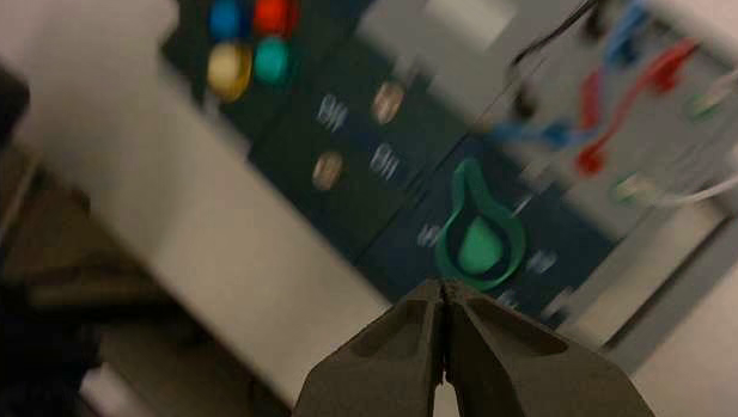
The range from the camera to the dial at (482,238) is 25.1 cm.
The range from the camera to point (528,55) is 27.3 cm.
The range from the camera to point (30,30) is 51.2 cm.
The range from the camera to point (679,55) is 24.4 cm.
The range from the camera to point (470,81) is 28.2 cm.
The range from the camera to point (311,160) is 31.1 cm.
